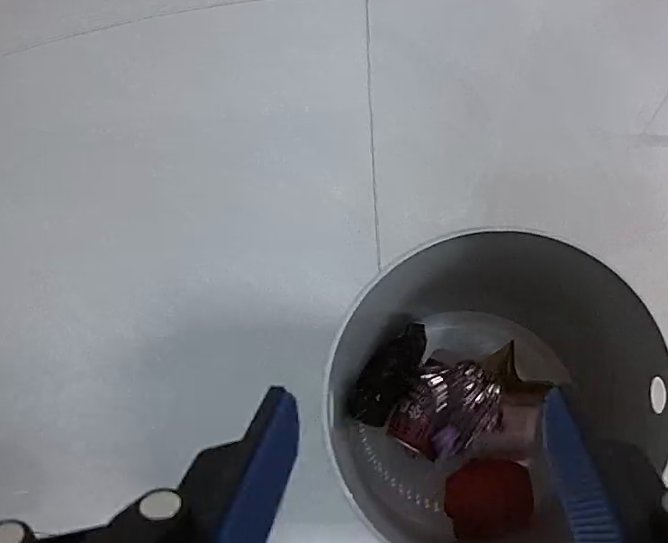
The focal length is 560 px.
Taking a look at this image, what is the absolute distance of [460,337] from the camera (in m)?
0.52

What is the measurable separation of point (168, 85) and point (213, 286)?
1.044 feet

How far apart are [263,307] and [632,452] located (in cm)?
55.0

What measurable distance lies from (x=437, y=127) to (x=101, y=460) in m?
0.57

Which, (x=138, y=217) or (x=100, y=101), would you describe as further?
(x=100, y=101)

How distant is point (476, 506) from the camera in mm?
467

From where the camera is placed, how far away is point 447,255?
1.191ft

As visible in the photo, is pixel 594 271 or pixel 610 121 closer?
pixel 594 271

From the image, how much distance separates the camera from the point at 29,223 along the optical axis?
703 millimetres

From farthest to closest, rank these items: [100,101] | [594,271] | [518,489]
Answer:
[100,101]
[518,489]
[594,271]

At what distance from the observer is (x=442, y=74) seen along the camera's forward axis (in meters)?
0.69

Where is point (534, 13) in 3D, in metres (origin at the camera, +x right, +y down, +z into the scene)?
(0.283, -0.380, 0.709)

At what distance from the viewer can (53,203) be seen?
70.7 cm

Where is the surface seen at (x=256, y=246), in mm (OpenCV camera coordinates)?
(-91, -29, 641)

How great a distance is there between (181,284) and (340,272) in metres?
0.19

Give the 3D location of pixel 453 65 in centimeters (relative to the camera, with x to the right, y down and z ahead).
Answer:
(15.4, -27.6, 69.1)

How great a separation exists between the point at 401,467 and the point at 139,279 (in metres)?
0.38

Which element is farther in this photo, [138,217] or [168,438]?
[138,217]

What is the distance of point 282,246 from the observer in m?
0.64

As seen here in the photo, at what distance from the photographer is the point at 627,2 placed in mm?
701

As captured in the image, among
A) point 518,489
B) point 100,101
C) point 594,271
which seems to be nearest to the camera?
point 594,271

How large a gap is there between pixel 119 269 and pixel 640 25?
815mm

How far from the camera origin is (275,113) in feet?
2.30
